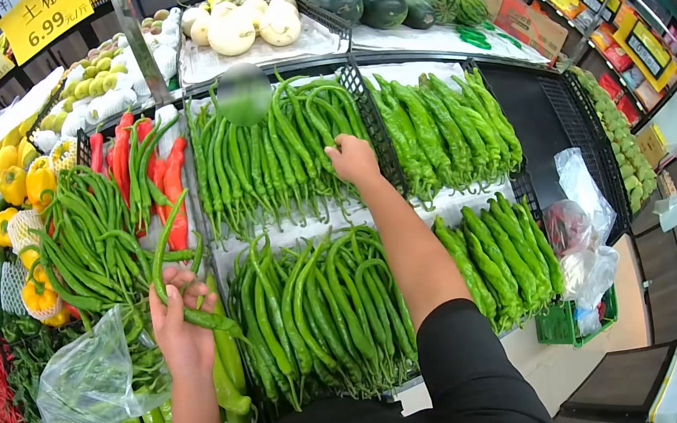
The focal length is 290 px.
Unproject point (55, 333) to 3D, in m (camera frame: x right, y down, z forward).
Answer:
(-0.614, 0.249, 0.362)

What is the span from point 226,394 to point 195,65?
91.0 centimetres

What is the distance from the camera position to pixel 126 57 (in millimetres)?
632

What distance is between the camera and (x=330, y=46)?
0.825 metres

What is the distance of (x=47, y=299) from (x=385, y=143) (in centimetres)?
77.2

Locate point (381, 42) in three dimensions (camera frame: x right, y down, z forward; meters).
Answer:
(0.167, -0.602, 0.902)

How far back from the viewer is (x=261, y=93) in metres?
0.615

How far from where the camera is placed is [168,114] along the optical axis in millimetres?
575

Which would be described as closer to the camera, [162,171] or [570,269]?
[162,171]

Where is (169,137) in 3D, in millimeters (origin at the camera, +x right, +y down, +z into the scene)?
(-377, -180, 571)

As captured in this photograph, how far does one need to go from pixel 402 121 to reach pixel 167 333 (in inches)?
22.71

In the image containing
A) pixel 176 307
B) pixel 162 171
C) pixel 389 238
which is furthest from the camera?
pixel 162 171

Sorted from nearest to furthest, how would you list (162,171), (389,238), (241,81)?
(389,238) < (162,171) < (241,81)

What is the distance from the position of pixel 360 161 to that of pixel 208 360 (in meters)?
0.382

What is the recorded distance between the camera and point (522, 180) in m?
0.696

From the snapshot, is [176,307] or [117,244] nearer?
[176,307]

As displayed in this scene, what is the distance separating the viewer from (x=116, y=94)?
0.564 metres

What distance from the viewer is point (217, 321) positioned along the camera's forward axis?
1.088 feet

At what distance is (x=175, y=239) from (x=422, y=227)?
46.1 centimetres

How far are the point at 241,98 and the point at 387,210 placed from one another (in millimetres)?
418

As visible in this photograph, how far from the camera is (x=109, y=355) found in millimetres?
294

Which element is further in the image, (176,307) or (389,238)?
(389,238)

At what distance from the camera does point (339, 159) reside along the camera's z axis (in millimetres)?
519
